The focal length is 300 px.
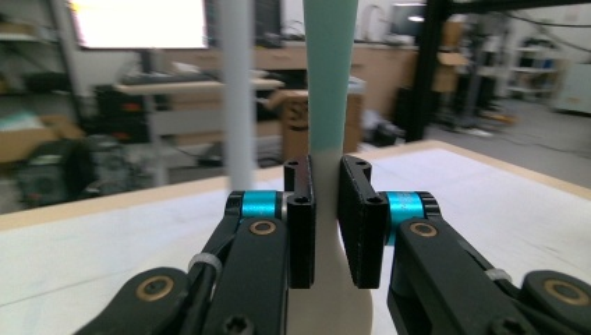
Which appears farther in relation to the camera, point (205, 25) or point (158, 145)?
point (158, 145)

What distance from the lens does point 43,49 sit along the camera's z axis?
2452 millimetres

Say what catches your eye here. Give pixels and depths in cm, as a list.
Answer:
- teal handle (332,69): 8.4 cm

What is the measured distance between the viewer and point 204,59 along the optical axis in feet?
7.81

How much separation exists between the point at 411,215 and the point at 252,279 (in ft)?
0.15

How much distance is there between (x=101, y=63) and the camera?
2606 mm

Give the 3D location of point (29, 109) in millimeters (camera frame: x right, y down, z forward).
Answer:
(-2163, -470, 2444)

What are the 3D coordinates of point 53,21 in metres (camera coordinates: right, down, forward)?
(-1.841, -1.107, 2.286)

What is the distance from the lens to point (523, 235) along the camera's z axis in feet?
1.14

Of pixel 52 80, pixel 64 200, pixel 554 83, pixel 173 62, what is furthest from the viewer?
pixel 554 83

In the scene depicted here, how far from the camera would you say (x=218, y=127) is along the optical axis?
1.99 metres

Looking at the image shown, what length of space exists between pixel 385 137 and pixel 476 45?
5.872ft

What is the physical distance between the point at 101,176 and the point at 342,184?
174.8 cm

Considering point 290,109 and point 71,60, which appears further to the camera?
point 71,60

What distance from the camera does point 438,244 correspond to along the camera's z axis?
6.5cm

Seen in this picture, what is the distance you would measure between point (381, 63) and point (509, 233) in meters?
3.13

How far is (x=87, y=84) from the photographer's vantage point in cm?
260.4

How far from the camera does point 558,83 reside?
13.630ft
